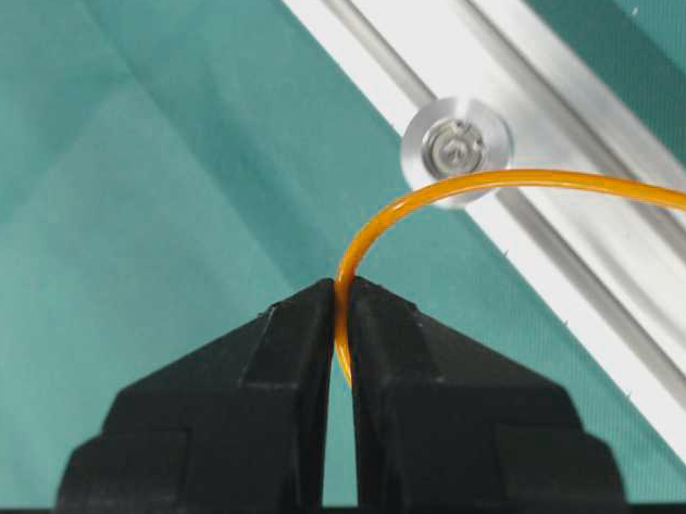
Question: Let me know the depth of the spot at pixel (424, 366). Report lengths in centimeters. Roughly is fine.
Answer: 9

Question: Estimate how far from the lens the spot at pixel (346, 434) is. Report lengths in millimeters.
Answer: 307

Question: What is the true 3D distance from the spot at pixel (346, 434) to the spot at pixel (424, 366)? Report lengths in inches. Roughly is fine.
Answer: 9

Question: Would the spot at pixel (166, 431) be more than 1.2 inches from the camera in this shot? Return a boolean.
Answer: True

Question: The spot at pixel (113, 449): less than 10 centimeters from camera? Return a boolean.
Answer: True

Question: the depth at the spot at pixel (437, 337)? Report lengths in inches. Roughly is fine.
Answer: 4

